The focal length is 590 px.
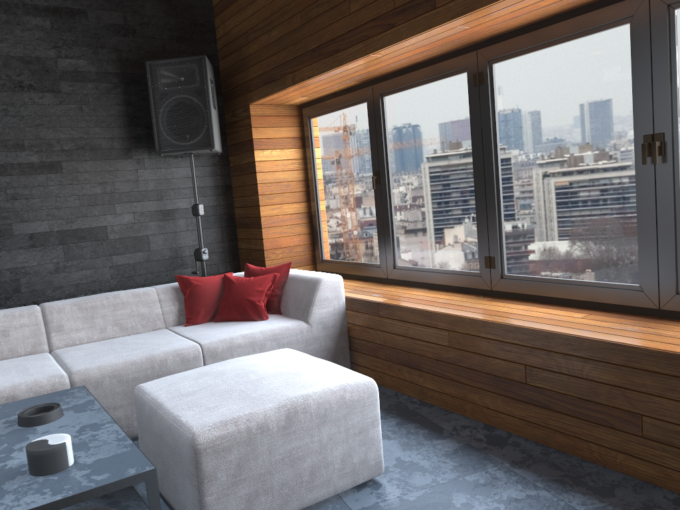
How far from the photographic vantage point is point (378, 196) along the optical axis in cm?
415

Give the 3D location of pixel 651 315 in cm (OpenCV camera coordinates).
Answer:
(139, 28, 263)

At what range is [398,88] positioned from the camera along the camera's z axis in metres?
3.84

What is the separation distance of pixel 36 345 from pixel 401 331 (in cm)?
211

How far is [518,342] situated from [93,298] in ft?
8.39

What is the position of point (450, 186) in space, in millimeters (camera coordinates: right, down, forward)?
(671, -410, 3575)

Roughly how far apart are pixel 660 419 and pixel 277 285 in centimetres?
244

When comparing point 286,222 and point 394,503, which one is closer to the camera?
point 394,503

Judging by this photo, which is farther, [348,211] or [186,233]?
[186,233]

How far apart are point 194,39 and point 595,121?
3.41 meters

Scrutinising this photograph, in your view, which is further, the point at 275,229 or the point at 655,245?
the point at 275,229

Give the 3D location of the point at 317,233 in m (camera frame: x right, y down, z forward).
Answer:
(-0.18, -0.17, 4.89)

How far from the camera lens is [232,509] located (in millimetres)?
2055

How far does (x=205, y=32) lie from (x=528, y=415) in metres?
3.95

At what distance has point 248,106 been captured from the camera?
4643 mm

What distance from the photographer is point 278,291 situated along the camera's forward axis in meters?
3.97

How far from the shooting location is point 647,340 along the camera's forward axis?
7.47 ft

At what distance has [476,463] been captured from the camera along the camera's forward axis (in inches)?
99.1

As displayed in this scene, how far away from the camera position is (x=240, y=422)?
2.08 m

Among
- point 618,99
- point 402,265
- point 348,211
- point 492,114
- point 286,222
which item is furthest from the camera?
point 286,222

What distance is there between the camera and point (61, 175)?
4355mm

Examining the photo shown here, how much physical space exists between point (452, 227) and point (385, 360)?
91 centimetres

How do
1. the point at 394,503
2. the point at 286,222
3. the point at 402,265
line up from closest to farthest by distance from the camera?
the point at 394,503 → the point at 402,265 → the point at 286,222
